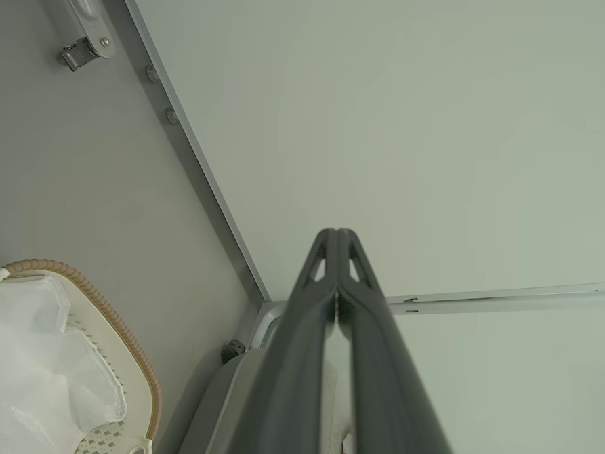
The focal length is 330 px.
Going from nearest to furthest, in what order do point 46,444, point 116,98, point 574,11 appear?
point 46,444
point 574,11
point 116,98

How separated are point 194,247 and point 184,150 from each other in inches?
9.43

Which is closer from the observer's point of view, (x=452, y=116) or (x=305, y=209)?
(x=452, y=116)

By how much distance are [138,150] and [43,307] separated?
45.3cm

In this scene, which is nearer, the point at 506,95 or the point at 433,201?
the point at 506,95

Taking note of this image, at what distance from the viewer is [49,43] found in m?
0.577

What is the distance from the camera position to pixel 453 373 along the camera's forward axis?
95.8 centimetres

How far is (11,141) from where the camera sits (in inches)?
19.51

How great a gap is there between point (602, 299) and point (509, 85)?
0.589m

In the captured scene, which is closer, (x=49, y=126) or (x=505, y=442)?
(x=49, y=126)

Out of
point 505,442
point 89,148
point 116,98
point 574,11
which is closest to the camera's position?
point 574,11

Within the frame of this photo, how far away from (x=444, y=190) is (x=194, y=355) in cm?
69.3

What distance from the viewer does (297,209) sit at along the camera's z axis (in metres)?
0.796

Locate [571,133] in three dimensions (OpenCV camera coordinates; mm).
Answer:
(509, -179, 579)

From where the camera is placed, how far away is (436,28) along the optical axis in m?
0.561

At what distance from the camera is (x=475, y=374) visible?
94.4cm

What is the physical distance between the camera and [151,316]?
684mm

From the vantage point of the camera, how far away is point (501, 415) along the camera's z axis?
3.324 ft

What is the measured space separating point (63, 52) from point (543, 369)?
4.461 feet

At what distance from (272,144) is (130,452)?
1.963 feet

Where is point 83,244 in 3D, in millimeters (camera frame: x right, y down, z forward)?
(-372, 31, 577)

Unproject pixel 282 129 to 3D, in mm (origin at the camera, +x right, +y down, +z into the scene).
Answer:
(-41, -205, 709)

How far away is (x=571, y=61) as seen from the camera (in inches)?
20.63
